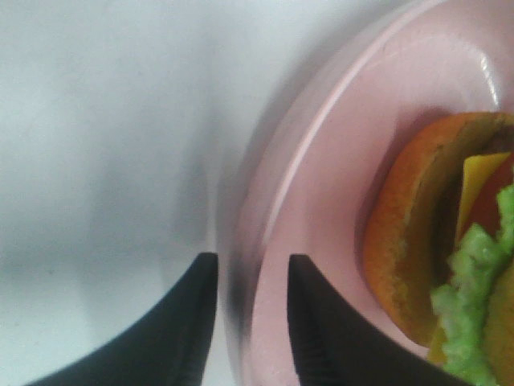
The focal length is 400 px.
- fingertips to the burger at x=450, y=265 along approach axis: 1.4 centimeters
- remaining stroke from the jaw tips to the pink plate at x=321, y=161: 3.5 centimeters
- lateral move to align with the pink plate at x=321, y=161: 2.4 centimeters to the right
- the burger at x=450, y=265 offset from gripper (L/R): 6.5 centimeters to the right
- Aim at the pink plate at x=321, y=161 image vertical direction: Up
